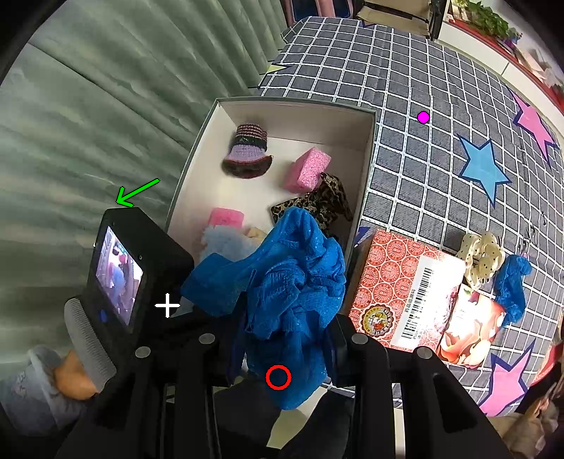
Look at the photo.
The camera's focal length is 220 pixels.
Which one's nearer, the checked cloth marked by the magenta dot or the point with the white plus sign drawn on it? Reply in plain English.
The point with the white plus sign drawn on it is closer to the camera.
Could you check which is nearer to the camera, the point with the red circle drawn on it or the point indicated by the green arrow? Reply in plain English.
Closer: the point with the red circle drawn on it
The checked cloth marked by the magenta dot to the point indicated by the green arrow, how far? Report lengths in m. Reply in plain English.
roughly 0.906 m
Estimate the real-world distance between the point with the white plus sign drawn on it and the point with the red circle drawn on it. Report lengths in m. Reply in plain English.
Just about 0.069 m.
